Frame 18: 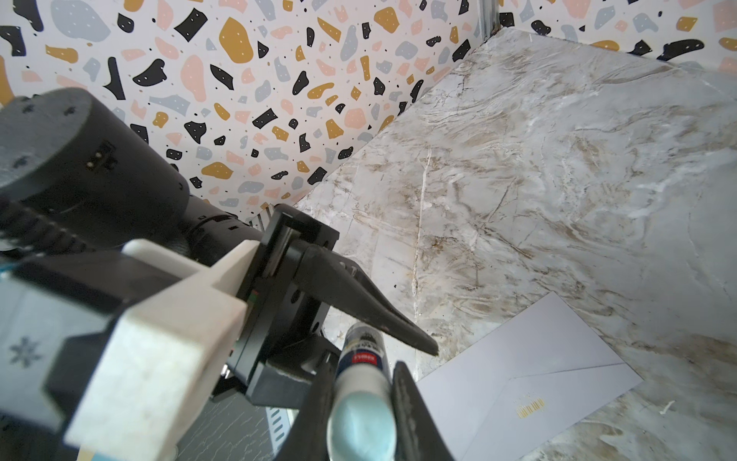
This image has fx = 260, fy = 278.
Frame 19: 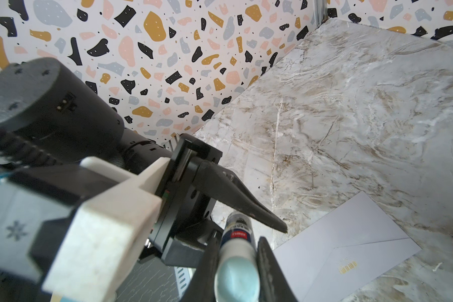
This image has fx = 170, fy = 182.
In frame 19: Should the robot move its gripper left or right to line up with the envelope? Right
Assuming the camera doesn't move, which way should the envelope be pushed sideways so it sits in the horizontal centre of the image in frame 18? Left
